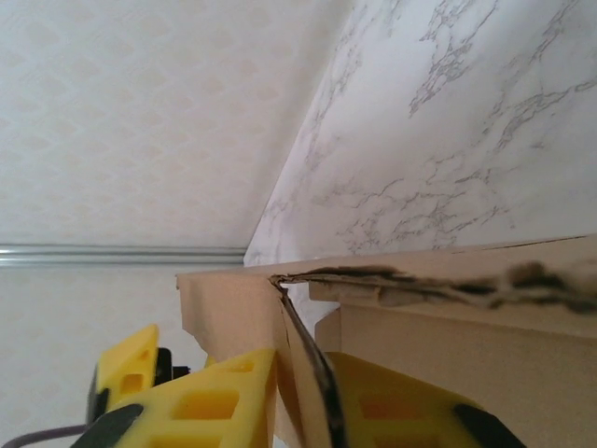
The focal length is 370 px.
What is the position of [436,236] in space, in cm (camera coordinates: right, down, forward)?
(9.7, 0.7, 25.8)

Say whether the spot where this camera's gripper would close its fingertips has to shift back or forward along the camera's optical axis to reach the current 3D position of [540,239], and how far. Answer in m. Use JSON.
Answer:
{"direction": "forward", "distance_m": 0.095}

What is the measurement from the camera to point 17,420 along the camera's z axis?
563 mm

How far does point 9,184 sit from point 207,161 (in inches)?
11.29

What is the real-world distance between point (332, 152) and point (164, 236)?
0.46 metres

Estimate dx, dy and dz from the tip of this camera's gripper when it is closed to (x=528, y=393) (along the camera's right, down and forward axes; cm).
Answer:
(11.4, 4.7, 8.8)

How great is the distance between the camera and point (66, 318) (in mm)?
662

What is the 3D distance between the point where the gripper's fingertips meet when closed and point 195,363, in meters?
0.68

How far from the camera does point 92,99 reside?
0.44m

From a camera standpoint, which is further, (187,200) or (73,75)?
(187,200)

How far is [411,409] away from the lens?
6.6 cm

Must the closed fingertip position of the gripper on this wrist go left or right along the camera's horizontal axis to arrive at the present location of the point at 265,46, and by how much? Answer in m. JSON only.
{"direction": "left", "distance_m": 0.039}

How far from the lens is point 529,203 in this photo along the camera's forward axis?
0.19m

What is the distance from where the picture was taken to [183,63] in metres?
0.43

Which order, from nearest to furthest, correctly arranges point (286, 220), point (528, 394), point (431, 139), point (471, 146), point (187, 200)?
point (528, 394) < point (471, 146) < point (431, 139) < point (286, 220) < point (187, 200)

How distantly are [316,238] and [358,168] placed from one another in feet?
0.39

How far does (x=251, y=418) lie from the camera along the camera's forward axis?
61 mm

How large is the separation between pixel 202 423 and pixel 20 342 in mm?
740

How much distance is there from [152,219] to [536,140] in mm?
633

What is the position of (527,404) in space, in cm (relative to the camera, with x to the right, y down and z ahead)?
(11.4, 8.8, 18.1)

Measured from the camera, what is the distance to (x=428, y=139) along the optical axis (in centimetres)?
26.8

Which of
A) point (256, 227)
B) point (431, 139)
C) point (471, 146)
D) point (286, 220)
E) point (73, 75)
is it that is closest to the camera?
point (471, 146)

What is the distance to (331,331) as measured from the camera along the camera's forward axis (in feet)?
1.23

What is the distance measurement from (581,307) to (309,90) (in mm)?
407

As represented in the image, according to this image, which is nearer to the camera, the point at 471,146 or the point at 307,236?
the point at 471,146

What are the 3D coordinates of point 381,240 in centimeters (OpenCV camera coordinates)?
(7.2, 1.2, 32.1)

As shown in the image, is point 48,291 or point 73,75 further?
point 48,291
